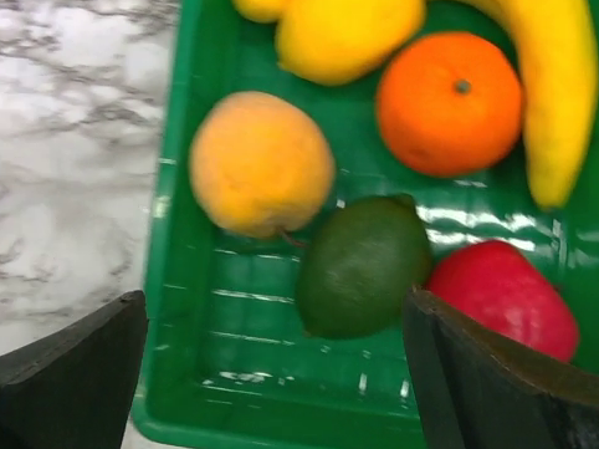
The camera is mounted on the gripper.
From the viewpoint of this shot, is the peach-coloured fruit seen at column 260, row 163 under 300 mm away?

Yes

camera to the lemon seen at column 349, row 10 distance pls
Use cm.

25.3 cm

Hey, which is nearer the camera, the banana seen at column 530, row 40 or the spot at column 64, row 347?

The spot at column 64, row 347

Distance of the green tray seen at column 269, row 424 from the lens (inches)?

10.3 in

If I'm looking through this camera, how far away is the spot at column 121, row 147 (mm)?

326 mm

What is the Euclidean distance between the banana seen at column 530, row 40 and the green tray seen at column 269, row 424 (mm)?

239 mm

